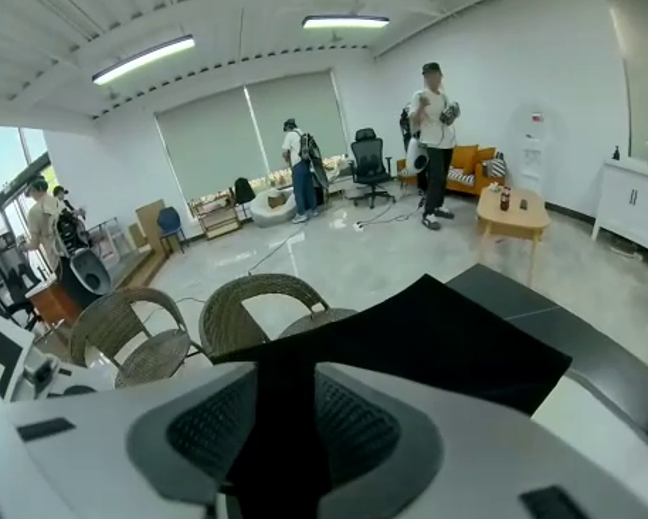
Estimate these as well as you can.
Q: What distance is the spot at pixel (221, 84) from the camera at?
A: 9.4ft
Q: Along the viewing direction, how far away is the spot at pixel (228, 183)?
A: 12.3ft
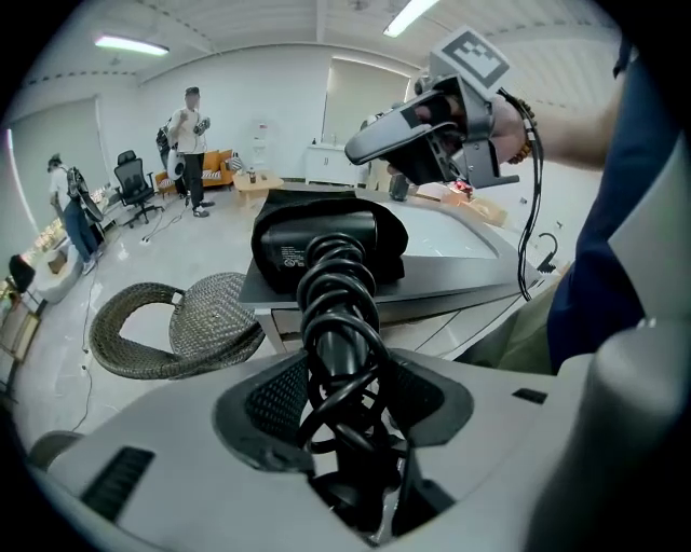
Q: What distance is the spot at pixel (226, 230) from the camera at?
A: 5.3ft
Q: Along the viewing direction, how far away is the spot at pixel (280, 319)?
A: 0.7ft
